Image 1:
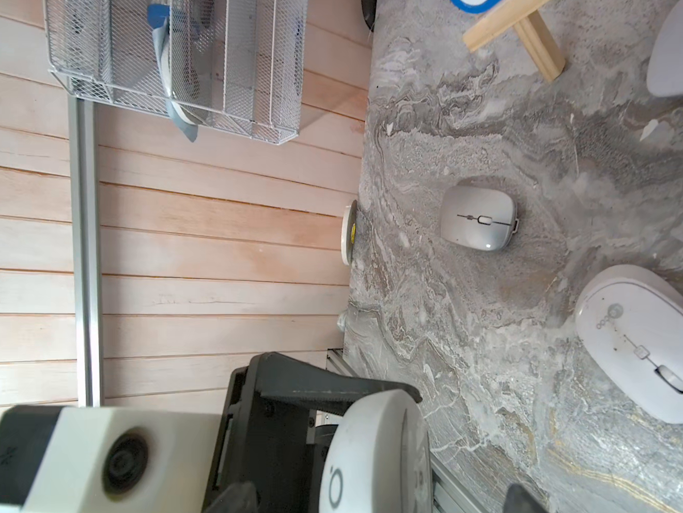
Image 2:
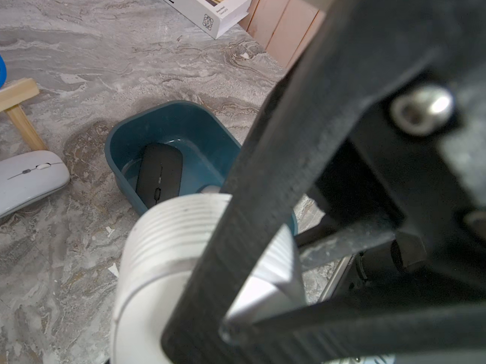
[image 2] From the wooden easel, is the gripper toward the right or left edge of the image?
right

